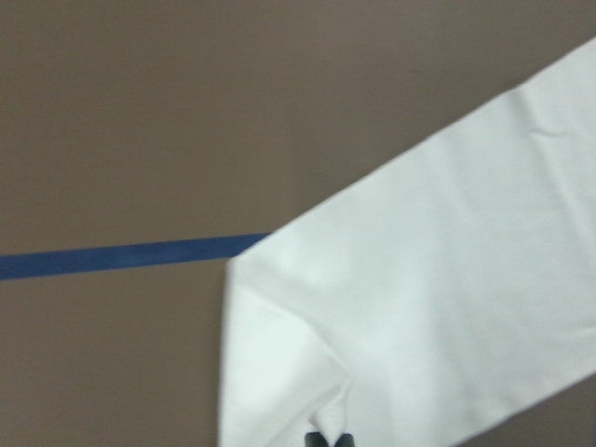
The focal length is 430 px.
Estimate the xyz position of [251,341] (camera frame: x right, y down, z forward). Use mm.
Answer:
(-20, 51, 190)

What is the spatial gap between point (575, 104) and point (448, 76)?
0.238 feet

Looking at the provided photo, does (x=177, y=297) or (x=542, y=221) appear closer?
(x=177, y=297)

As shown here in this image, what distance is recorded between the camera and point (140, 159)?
175 mm

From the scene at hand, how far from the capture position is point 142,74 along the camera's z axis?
0.568 ft

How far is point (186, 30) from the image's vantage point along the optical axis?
17.6 cm

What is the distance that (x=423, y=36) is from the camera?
7.82 inches

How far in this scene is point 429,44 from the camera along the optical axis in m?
0.20

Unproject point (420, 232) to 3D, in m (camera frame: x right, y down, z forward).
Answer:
(0.058, 0.003, 0.205)

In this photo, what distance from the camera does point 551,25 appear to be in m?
0.21

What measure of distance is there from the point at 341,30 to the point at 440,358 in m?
0.16

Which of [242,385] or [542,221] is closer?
[242,385]

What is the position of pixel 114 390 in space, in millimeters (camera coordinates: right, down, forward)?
(-76, 68, 179)

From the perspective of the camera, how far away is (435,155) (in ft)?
0.67

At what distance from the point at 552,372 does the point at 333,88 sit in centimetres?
18.5

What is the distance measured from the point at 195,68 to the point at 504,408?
0.22 meters

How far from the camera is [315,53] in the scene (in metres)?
0.19

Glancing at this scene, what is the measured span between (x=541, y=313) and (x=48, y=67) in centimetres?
25.2

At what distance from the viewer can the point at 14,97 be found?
0.536 ft

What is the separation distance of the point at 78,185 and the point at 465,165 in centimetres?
17.1

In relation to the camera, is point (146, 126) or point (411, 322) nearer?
point (146, 126)
